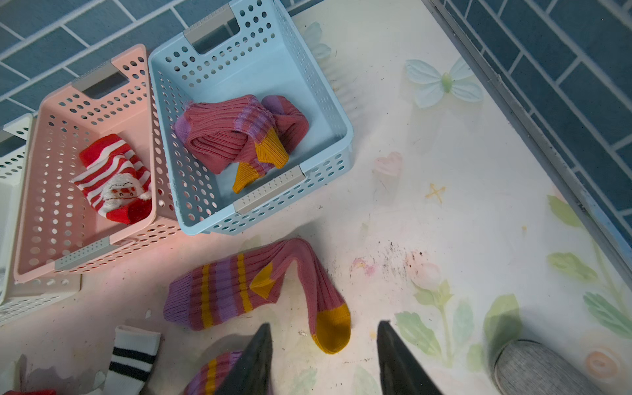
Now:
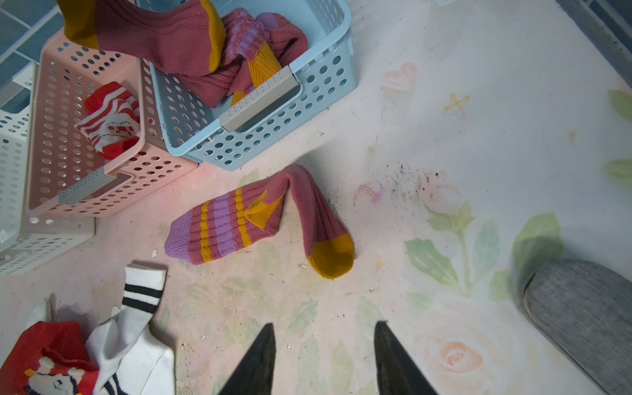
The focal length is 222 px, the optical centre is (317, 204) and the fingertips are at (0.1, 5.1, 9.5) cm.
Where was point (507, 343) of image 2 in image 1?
out of view
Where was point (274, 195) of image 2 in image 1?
[278, 267]
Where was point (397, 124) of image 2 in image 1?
[386, 205]
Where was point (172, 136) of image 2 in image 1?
[184, 213]
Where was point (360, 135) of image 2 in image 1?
[354, 211]
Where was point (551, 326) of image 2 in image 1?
out of view
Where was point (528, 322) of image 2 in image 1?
[499, 392]
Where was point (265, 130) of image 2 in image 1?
[270, 205]
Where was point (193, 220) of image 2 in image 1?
[193, 283]
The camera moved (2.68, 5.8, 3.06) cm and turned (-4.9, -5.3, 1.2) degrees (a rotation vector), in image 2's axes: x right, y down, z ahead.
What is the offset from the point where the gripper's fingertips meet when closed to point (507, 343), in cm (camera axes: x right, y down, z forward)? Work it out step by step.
Match in image 1: out of view, so can't triangulate
Estimated depth ≈ 18.3 cm
Right of the camera ≈ 15.7 cm
Down from the camera ≈ 10.7 cm
From the fingertips = (right, down, depth) − fingertips = (15.7, 10.7, 18.3) − (0.1, 5.1, 9.5) = (15.6, 5.6, 8.8) cm
Is that point where the fingertips would close? no
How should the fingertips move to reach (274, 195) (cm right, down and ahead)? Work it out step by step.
Match in image 1: (278, 267)
Lens distortion: small, but non-square pixels can throw off triangulation
Estimated depth ≈ 22.6 cm
Right of the camera = (x − centre x) × depth ÷ focal length = (274 − 317) × 22.6 ÷ 222 = -4.4 cm
Down from the camera = (y − centre y) × depth ÷ focal length = (195 − 204) × 22.6 ÷ 222 = -0.9 cm
From the fingertips = (right, down, depth) − fingertips = (-4.4, -0.9, 22.6) − (0.1, 5.1, 9.5) = (-4.5, -6.0, 13.1) cm
Is that point where the fingertips would close? no
